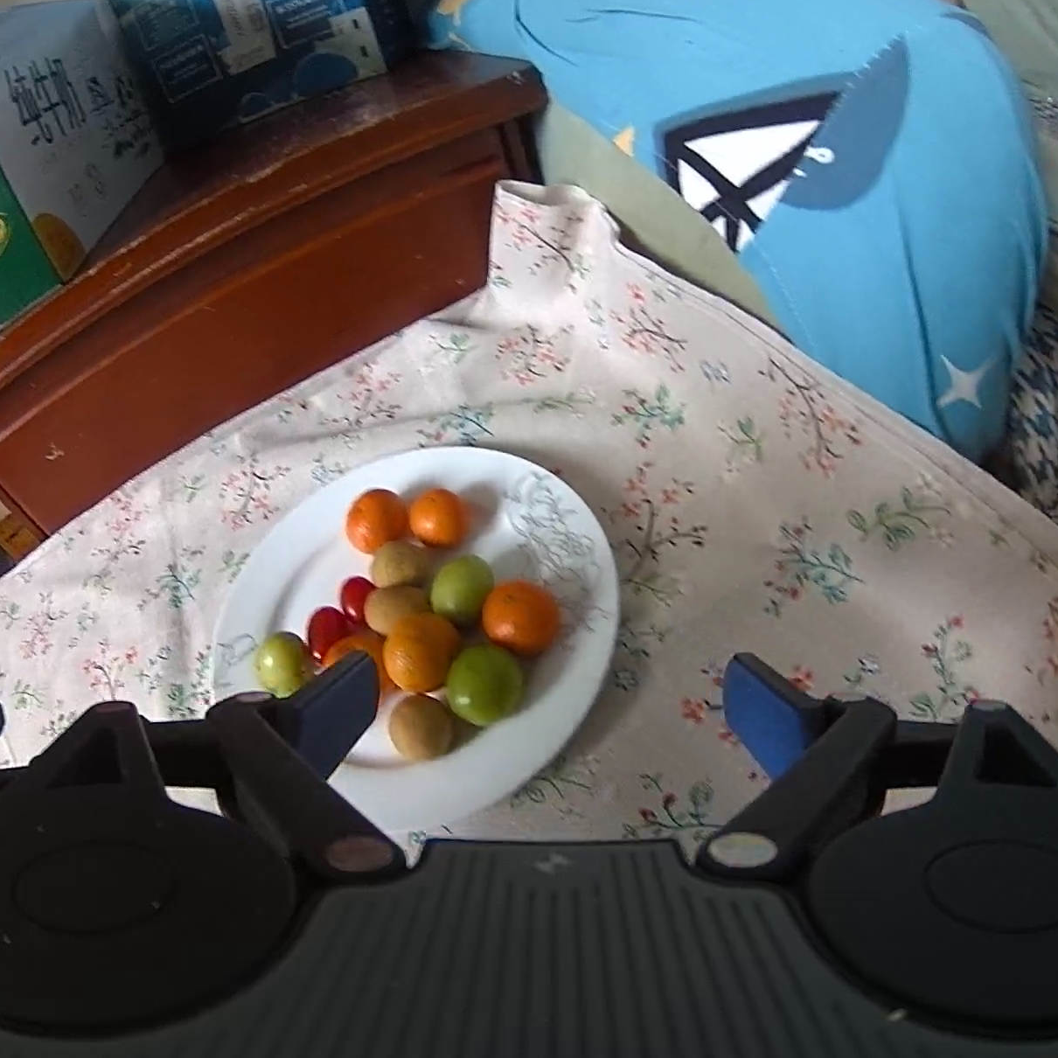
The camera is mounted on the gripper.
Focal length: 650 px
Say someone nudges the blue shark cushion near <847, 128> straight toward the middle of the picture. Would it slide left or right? left
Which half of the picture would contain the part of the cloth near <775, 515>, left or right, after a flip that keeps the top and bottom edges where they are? left
